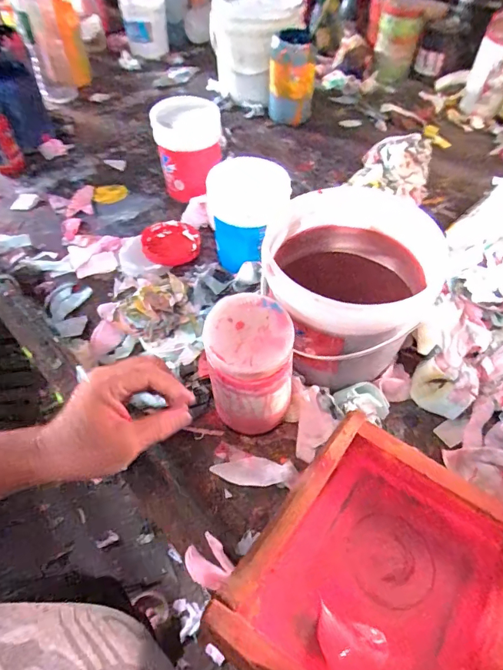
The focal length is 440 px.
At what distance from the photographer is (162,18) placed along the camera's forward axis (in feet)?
3.693

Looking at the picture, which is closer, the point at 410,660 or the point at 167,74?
the point at 410,660

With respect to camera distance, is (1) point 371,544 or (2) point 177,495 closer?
(1) point 371,544

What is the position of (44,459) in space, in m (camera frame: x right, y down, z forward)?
(-0.176, 0.107, 0.379)

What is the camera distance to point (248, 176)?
2.244 ft

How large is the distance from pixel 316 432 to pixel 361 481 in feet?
0.250

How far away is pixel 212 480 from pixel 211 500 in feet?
0.073

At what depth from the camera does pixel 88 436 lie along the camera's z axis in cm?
37.9

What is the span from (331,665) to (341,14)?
1413 millimetres

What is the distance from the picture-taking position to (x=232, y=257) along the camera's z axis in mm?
681

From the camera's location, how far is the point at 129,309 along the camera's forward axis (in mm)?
607

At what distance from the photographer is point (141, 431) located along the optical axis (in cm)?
40.3

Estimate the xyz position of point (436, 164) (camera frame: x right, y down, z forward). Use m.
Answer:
(0.371, -0.342, 0.890)

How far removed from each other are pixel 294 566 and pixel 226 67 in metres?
1.033

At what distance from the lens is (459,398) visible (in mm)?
544

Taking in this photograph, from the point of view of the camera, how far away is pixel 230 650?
34.5 centimetres

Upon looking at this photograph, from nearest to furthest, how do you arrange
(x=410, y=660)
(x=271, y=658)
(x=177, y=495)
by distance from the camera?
(x=271, y=658), (x=410, y=660), (x=177, y=495)

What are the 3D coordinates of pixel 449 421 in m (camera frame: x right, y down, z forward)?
(0.246, 0.107, 0.550)

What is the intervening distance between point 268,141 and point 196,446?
68.8 cm

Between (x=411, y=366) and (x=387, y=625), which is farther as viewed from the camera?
(x=411, y=366)

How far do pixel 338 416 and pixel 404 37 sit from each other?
985mm

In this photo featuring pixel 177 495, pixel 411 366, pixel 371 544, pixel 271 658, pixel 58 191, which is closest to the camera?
pixel 271 658

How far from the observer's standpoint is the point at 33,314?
68.1 centimetres
